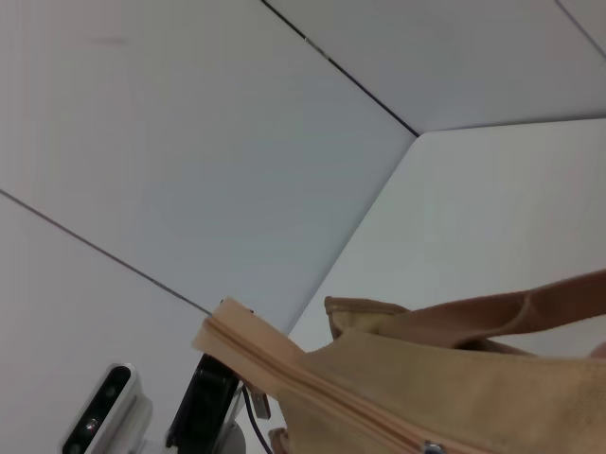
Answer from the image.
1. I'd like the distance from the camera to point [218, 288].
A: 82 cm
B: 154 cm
A
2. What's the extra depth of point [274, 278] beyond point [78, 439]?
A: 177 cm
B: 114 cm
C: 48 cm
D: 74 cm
C
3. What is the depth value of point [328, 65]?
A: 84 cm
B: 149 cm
A
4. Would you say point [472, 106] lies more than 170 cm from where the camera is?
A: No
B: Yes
A
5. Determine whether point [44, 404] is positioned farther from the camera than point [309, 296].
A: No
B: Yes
A
